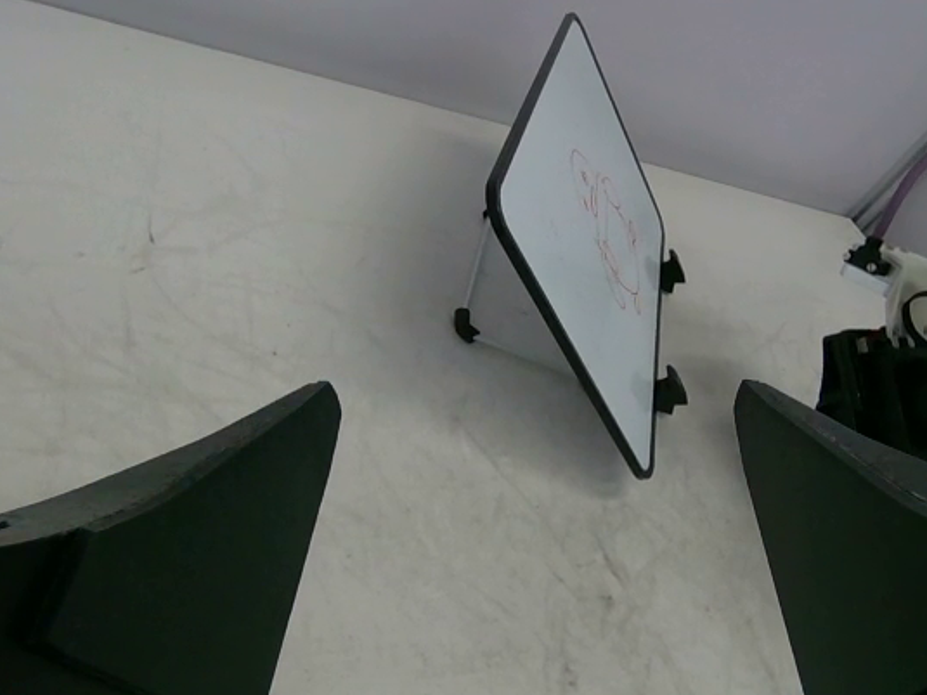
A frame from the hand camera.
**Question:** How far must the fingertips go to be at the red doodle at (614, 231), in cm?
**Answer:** 33.7

